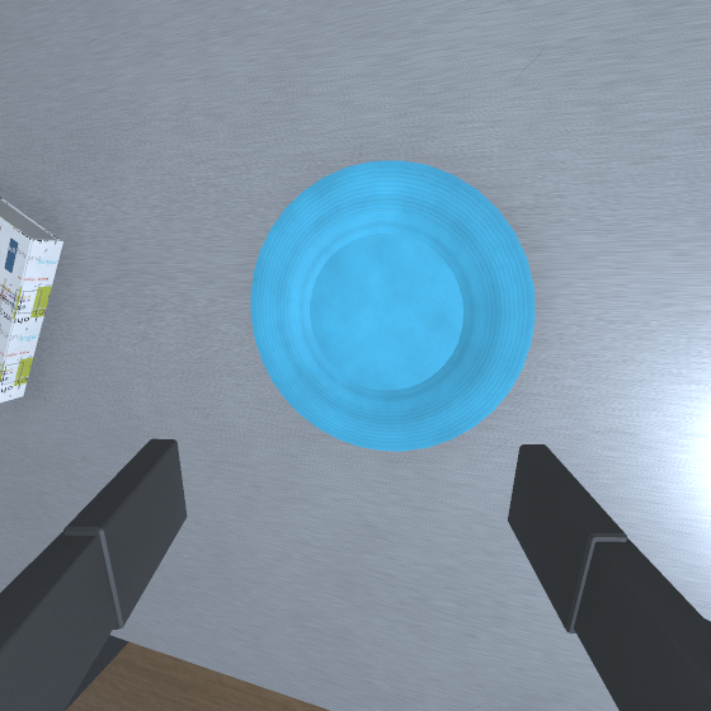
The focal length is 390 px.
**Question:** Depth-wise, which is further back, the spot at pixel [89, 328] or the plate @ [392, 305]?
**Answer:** The spot at pixel [89, 328]

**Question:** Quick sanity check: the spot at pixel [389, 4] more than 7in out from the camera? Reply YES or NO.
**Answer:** YES

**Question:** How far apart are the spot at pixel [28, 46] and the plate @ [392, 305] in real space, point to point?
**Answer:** 35cm

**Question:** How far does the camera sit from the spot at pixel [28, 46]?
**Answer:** 30cm

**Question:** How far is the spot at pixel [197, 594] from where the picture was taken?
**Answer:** 38cm

